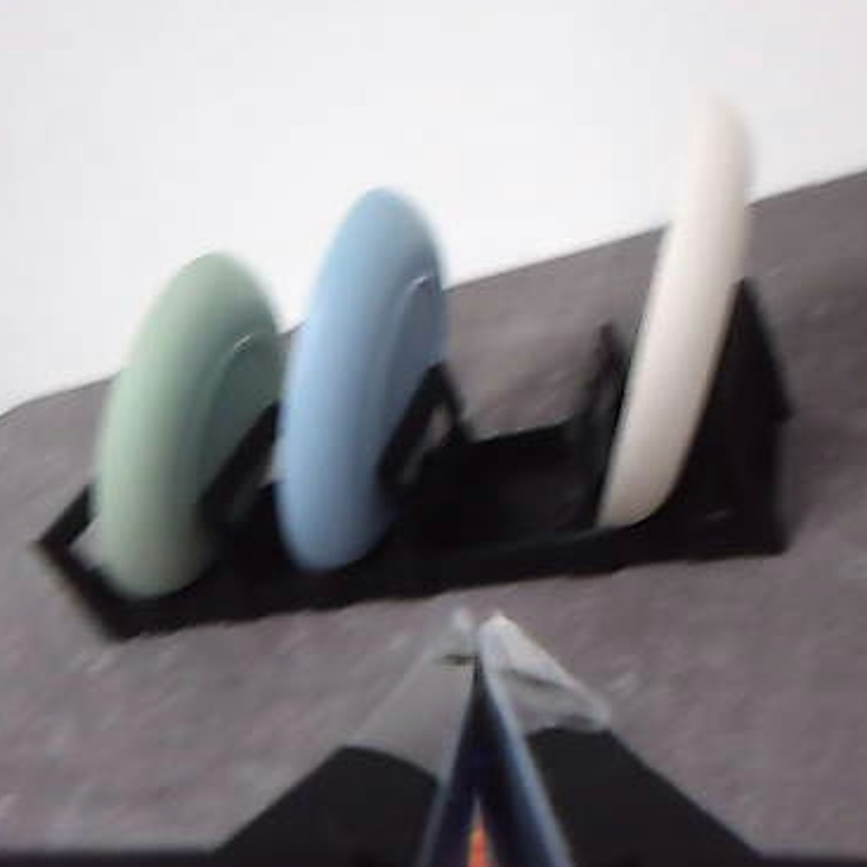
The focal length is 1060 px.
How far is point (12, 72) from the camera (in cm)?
87.9
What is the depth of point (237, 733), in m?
0.514
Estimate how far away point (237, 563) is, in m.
0.580
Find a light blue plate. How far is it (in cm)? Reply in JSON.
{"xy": [369, 341], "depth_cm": 46.3}
